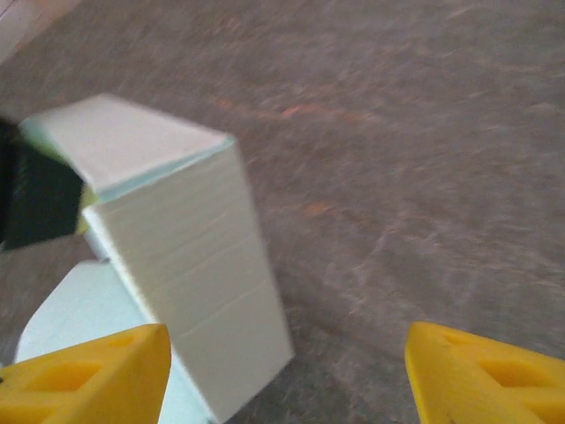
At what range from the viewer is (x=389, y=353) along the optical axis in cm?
23.6

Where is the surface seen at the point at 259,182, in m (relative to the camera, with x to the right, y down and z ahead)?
(-0.024, -0.025, 0.320)

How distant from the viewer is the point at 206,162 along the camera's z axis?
0.315 ft

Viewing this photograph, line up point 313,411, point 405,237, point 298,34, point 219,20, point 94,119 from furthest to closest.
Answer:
1. point 219,20
2. point 298,34
3. point 405,237
4. point 313,411
5. point 94,119

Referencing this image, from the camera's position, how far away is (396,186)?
287mm

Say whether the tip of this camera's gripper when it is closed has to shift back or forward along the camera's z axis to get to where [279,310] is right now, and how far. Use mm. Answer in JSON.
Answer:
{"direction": "forward", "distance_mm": 42}

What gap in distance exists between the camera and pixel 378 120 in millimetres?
319

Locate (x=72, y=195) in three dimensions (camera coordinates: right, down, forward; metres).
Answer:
(-0.118, -0.007, 0.189)

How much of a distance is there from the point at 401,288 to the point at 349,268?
0.040 metres

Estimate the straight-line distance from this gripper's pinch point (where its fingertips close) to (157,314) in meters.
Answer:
0.040

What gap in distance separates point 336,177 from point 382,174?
3.9cm

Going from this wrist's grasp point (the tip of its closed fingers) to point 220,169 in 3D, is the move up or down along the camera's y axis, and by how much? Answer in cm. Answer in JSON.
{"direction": "up", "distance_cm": 4.7}

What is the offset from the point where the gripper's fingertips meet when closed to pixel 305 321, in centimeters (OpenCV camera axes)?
(1.4, 4.9, 16.5)

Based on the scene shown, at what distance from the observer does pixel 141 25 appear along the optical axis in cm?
47.7

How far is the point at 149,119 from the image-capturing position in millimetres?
131

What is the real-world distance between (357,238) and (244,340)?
0.545ft

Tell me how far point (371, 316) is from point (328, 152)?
148 millimetres

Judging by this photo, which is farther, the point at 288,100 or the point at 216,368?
the point at 288,100

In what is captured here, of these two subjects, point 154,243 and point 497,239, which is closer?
point 154,243

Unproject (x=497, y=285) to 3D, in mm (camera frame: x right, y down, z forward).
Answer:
(147, 53, 238)

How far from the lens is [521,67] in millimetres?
307

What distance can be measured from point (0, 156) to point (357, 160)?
247 mm

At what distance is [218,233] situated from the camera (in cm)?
10.6

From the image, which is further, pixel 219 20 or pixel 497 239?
pixel 219 20

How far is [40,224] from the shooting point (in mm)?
181

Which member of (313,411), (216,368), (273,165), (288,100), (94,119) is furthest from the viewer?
(288,100)

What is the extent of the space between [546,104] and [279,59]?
258mm
